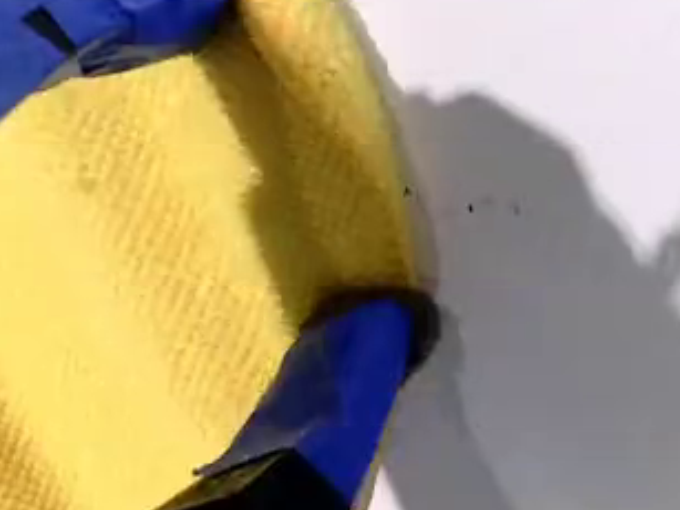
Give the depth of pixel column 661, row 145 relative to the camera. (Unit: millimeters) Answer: ~126 mm
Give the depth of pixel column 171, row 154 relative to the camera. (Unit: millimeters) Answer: ~151 mm
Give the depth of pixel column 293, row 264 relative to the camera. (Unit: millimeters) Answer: ~147 mm
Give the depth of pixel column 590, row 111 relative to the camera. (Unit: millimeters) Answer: ~129 mm
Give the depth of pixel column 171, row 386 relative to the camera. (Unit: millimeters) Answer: ~162 mm
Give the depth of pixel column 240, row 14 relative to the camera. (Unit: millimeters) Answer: ~135 mm
